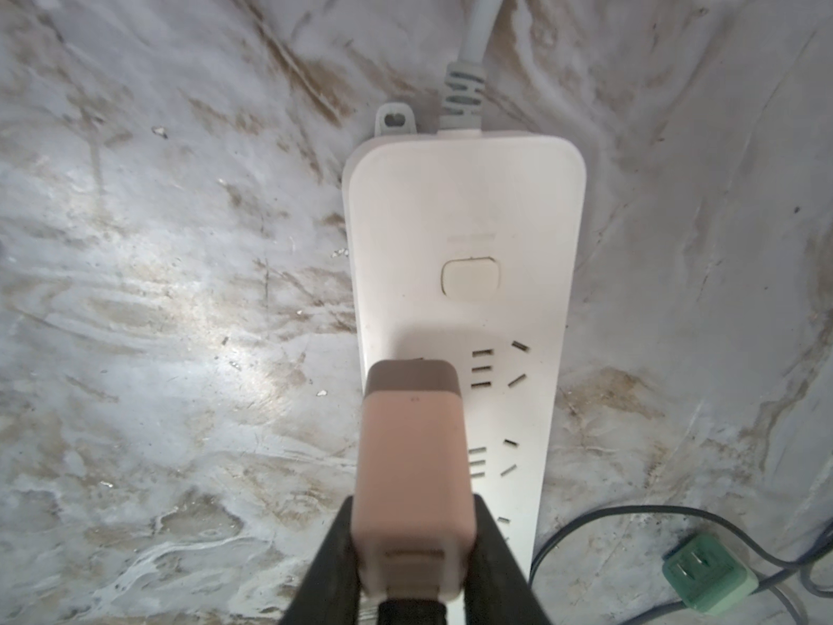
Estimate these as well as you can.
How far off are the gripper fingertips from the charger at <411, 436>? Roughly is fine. 0.03 meters
